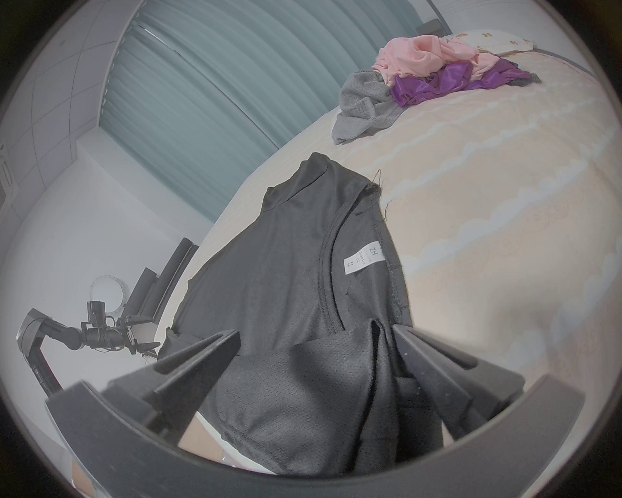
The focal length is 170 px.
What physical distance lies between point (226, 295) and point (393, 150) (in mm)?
329

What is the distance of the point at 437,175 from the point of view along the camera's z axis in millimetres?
127

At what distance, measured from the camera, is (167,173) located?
1763 mm

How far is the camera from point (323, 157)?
266 millimetres

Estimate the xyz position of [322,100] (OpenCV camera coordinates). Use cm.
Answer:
(9.7, -122.3, 110.5)

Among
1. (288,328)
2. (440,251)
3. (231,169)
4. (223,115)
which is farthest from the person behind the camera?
(231,169)

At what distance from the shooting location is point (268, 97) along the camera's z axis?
3.655ft

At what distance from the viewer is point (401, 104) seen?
24.5 cm

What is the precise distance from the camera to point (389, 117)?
0.792ft

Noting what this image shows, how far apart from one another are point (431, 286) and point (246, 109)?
6.000 feet

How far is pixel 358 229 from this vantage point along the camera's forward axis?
148mm

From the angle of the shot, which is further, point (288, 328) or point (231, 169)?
point (231, 169)

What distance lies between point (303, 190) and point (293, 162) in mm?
277

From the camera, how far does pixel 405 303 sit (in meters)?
0.093

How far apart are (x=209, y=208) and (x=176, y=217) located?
524mm

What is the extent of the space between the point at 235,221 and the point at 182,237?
2.256 metres

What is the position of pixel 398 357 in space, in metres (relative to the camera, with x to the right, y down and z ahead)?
(0.048, 0.060, 0.076)

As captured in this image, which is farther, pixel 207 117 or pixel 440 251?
pixel 207 117

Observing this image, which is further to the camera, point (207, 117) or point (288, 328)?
point (207, 117)

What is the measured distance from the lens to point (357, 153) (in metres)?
0.248

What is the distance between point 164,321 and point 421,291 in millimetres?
874

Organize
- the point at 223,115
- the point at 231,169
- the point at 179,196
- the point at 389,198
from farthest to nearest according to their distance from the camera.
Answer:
the point at 179,196, the point at 231,169, the point at 223,115, the point at 389,198

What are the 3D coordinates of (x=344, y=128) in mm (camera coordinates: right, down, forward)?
(70, -247, 296)
